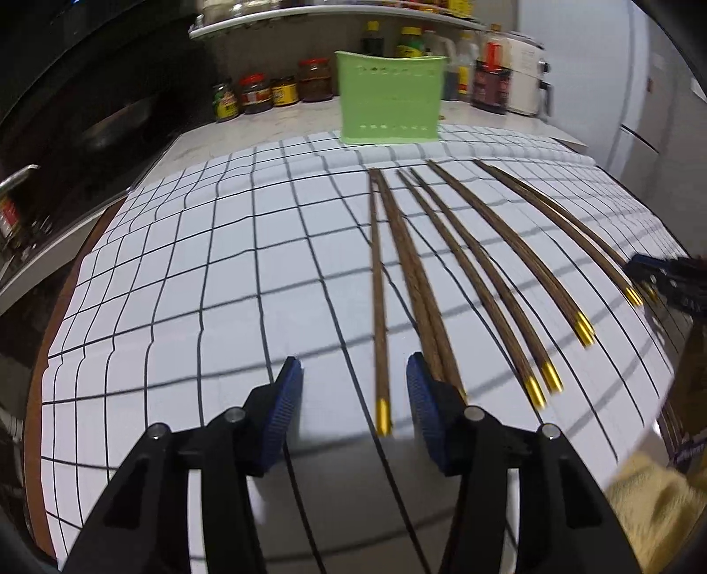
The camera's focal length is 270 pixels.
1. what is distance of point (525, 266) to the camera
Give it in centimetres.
~16.9cm
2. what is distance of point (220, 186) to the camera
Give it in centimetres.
~24.9cm
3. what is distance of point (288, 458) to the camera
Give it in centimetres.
~10.1cm
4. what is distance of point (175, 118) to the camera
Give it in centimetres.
~53.1cm
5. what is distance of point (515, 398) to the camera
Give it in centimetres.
~11.3cm
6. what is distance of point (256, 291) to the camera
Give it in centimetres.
~16.1cm
